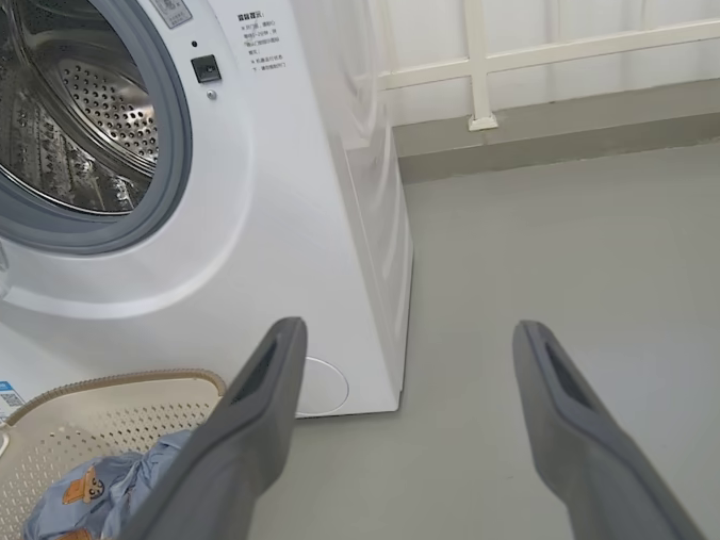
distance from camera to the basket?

68.7 cm

